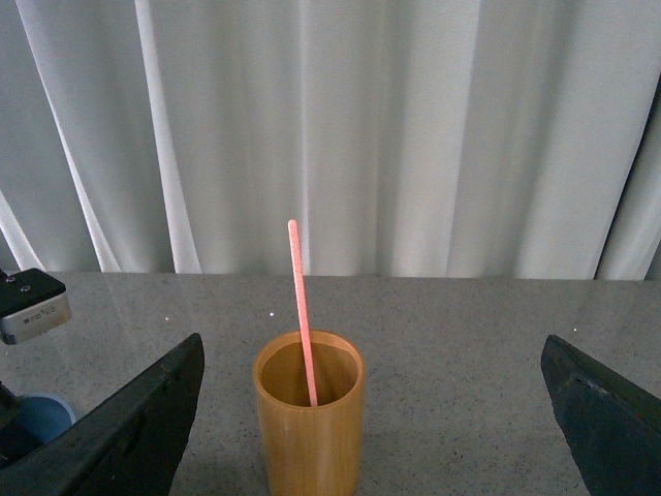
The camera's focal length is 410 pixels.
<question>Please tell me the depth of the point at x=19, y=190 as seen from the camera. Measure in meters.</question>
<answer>0.604 m</answer>
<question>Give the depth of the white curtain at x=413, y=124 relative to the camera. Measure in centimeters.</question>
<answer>53.8 cm</answer>
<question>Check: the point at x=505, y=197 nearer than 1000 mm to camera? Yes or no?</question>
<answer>Yes</answer>
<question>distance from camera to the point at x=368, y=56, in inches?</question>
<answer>19.6 in</answer>
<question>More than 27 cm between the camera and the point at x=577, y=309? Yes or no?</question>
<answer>Yes</answer>
